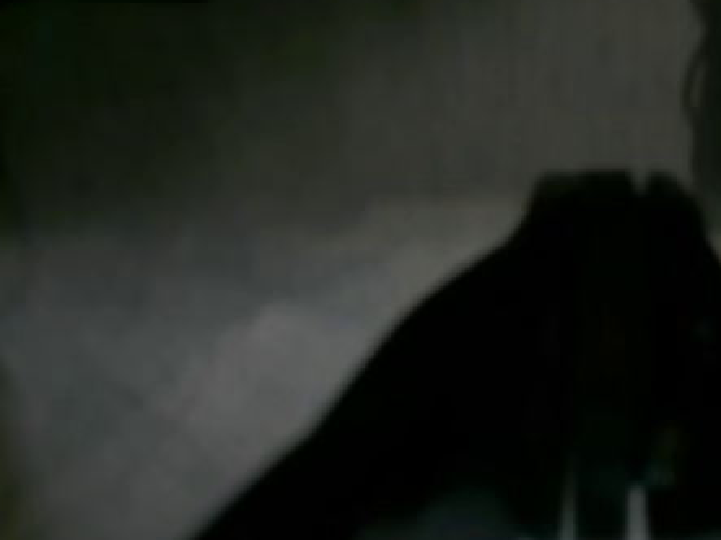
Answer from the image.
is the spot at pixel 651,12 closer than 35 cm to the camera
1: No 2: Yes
1
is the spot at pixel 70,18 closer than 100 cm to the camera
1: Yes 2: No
1
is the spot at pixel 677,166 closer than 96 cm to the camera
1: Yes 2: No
1
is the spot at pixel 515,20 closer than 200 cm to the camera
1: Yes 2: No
1
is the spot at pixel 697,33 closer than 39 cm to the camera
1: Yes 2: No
2
